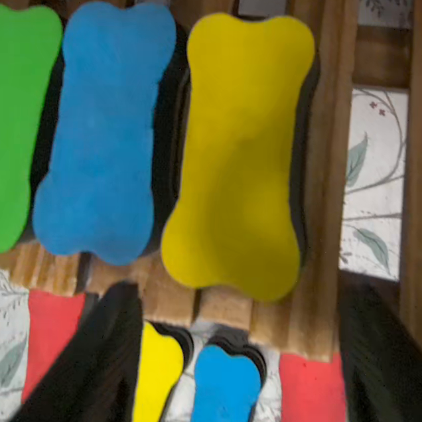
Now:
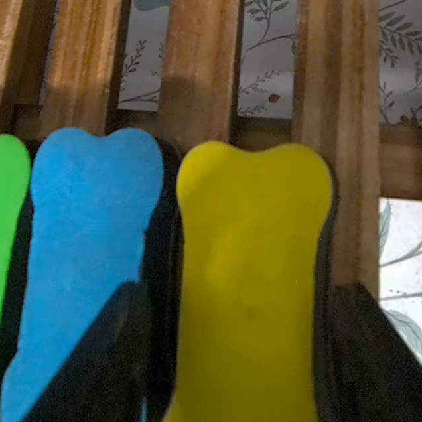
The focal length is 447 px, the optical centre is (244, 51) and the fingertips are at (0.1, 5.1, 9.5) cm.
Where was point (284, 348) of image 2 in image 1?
[267, 168]
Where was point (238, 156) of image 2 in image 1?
[239, 24]
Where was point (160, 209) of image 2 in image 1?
[172, 65]
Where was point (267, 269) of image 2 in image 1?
[257, 110]
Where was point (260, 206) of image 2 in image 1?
[255, 63]
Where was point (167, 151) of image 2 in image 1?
[179, 26]
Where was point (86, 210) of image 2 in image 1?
[109, 65]
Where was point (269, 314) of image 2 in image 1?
[256, 143]
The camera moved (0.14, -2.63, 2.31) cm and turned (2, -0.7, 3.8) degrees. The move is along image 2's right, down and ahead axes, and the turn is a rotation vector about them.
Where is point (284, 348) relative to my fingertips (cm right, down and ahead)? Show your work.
Match in image 1: (267, 168)
Lens distortion: small
With the camera's turn undone = (267, 168) rotated by (-2, 0.7, -3.8) degrees = (281, 183)
Disparity in y = 183 - 348 = -165 px
Pixels from centre = 183 - 51 = 132 px
Depth = (focal length · move down - pixels from centre · move ahead) / disparity = (447 · (-2.63) - 132 · 2.31) / (-165) = (-1175.61 - 304.92) / (-165) = -1480.53 / (-165) = 9.0 cm
Right of the camera ≈ 0.8 cm
Down from the camera ≈ 5.6 cm
Offset = (right, down, depth) - fingertips = (0.8, 5.6, 9.0) - (0.1, 5.1, 9.5) = (0.7, 0.5, -0.5) cm
Between the fingers? yes
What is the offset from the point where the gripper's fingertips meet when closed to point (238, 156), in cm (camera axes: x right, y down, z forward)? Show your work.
Match in image 1: (239, 24)
Lens distortion: small
With the camera's turn undone = (239, 24) rotated by (-2, 0.7, -3.8) degrees = (243, 40)
Disparity in y = 40 - 156 = -116 px
Pixels from centre = 40 - 51 = -11 px
Depth = (focal length · move down - pixels from centre · move ahead) / disparity = (447 · (-2.63) - (-11) · 2.31) / (-116) = (-1175.61 - (-25.41)) / (-116) = -1150.2 / (-116) = 9.9 cm
Right of the camera = (x - centre x) · depth / focal length = (238 - 244) · 9.9 / 447 = -0.1 cm
Down from the camera = (y - centre y) · depth / focal length = (156 - 51) · 9.9 / 447 = 2.3 cm
Offset = (right, down, depth) - fingertips = (-0.1, 2.3, 9.9) - (0.1, 5.1, 9.5) = (-0.2, -2.8, 0.4) cm
Between the fingers? no
